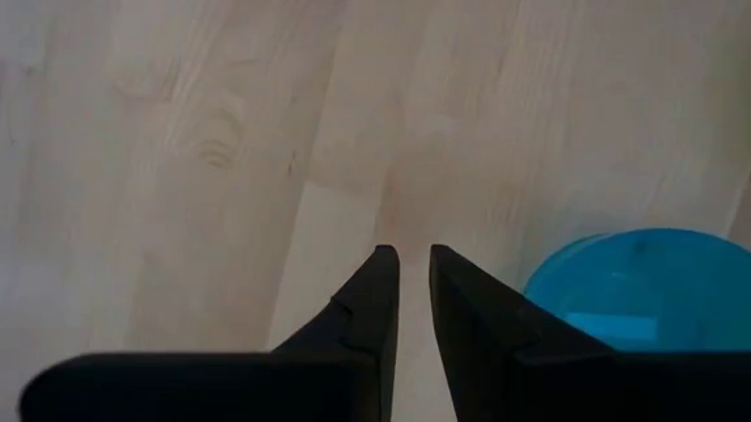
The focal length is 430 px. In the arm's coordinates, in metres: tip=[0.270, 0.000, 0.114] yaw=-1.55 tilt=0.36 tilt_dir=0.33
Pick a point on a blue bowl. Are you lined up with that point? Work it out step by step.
Blue bowl: at (665, 290)
Going straight down, the gripper lands at: (424, 223)
Error right in the picture ~ 0.122 m
Error up in the picture ~ -0.035 m
Picture right, in the arm's axes = (cos(yaw), sin(yaw)) = (cos(-1.55), sin(-1.55)) = (0.021, -1.000)
Picture up, in the arm's axes = (-sin(yaw), cos(yaw)) = (1.000, 0.021)
Move = error right * picture right + error up * picture up = 0.122 * (0.021, -1.000) + (-0.035) * (1.000, 0.021) = (-0.032, -0.123) m
New position = tip + move = (0.270, 0.000) + (-0.032, -0.123) = (0.238, -0.123) m
Distance to move = sqrt((-0.032)**2 + (-0.123)**2) = 0.127 m
Lined up (within 0.02 m)? 0.127 >= 0.02, so no
